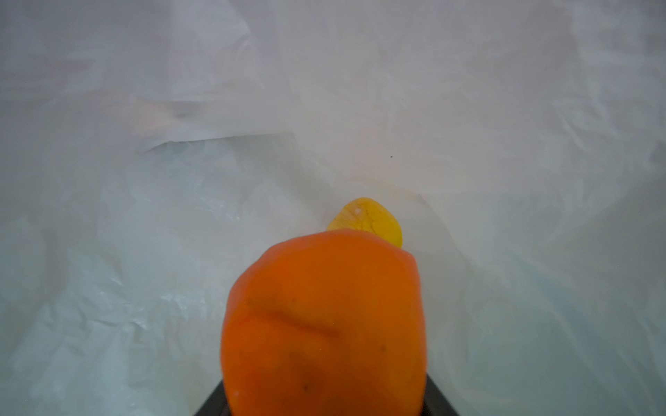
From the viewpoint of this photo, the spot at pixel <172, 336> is 0.162 m away.
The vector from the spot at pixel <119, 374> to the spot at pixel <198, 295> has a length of 0.060 m.
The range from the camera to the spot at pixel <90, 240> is 0.176 m.
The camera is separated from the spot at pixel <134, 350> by 0.155 m.
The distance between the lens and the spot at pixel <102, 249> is 0.175 m.
